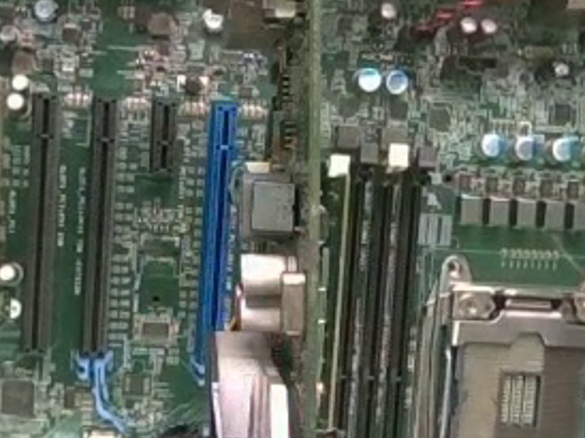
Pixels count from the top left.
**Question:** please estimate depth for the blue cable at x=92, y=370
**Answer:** 290 mm

